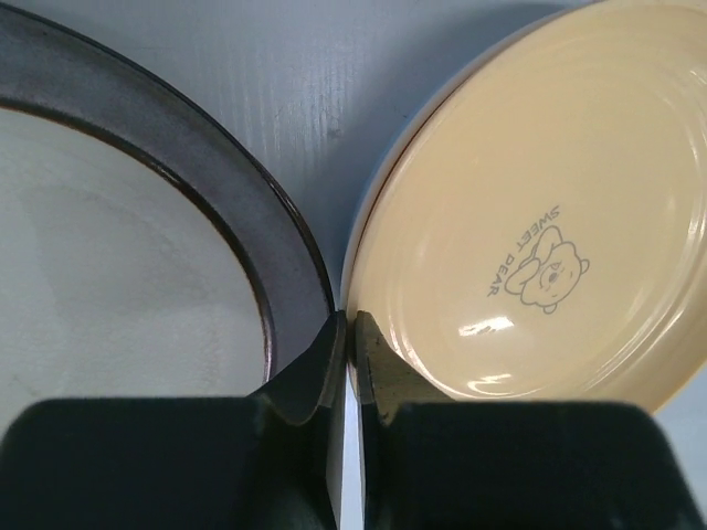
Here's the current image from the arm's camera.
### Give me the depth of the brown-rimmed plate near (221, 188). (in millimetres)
132 mm

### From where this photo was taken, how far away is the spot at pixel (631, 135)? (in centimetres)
16.8 cm

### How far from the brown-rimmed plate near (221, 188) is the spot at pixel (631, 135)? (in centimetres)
15.6 cm

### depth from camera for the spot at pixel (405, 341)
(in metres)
0.174 m

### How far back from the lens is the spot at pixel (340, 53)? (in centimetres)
15.7 cm

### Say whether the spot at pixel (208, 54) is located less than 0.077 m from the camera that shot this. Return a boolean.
false

